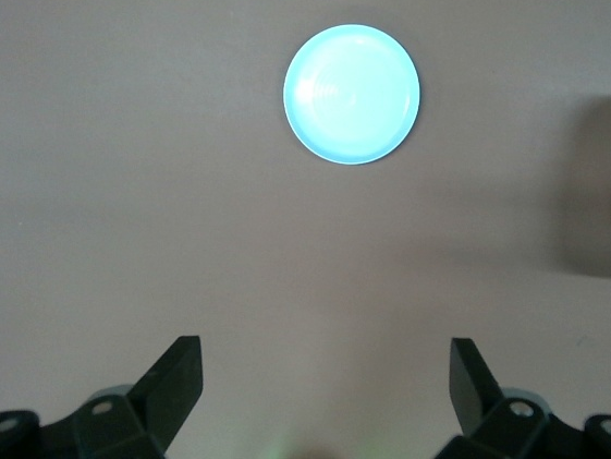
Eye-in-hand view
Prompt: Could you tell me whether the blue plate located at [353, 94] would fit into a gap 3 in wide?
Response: No.

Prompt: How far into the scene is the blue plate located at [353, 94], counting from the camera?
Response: 583 mm.

